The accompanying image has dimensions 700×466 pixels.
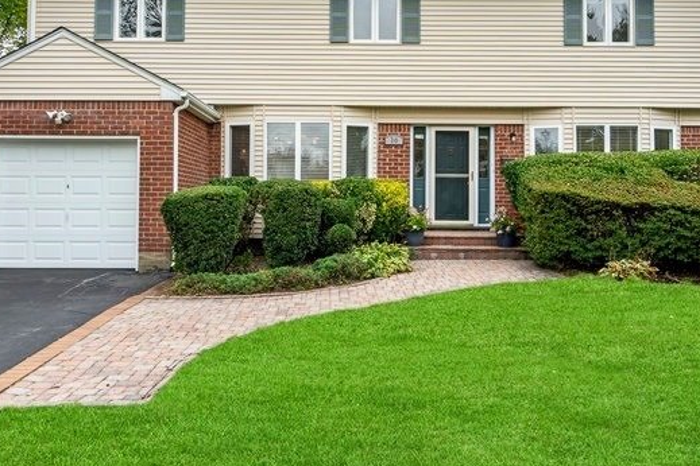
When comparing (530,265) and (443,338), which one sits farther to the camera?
(530,265)

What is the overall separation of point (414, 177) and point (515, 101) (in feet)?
8.39

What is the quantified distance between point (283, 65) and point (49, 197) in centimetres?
535

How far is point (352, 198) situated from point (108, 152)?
4069 mm

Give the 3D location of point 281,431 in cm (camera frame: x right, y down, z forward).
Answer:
(-39, 113, 432)

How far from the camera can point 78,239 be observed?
12.2 meters

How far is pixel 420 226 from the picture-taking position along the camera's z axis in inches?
516

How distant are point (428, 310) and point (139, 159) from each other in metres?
6.20

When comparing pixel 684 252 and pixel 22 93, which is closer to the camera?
pixel 684 252

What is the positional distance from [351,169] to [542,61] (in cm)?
447

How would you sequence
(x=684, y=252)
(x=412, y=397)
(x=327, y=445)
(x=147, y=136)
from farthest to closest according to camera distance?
(x=147, y=136) > (x=684, y=252) > (x=412, y=397) > (x=327, y=445)

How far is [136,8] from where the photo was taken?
49.6ft

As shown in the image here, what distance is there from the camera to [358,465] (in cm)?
382

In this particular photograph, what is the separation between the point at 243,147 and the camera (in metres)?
15.1

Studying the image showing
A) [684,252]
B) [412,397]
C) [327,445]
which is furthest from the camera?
[684,252]

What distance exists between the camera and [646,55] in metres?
14.7

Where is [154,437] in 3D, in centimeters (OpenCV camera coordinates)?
(-110, 114, 426)

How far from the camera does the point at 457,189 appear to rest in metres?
15.2

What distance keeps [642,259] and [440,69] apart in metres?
6.50

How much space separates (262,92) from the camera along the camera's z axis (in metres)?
15.0

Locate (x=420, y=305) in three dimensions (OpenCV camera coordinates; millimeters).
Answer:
(773, 779, 8203)

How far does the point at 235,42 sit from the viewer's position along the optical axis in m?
15.0

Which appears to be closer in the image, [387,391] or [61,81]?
[387,391]
